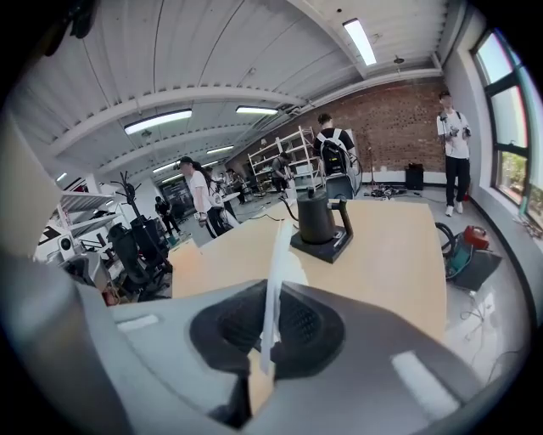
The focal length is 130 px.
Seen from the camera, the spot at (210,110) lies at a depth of 7.1 feet.
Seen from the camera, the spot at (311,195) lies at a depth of 1.3 feet.
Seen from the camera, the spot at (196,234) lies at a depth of 10.6 feet.
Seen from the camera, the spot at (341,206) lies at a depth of 1.1 feet.
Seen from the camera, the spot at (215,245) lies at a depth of 2.2 feet.
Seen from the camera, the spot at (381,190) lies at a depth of 6.8 feet.
